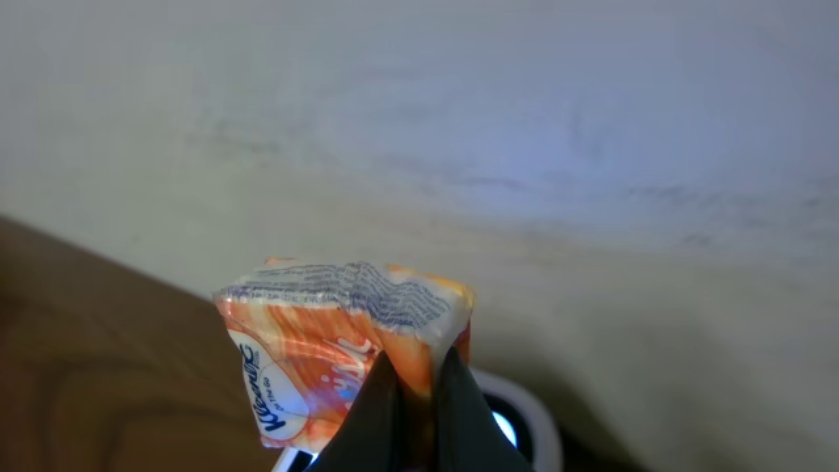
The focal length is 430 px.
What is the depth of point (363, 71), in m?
0.176
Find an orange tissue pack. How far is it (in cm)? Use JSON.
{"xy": [316, 315], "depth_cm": 10.0}
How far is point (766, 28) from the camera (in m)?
0.110
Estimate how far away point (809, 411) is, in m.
0.148
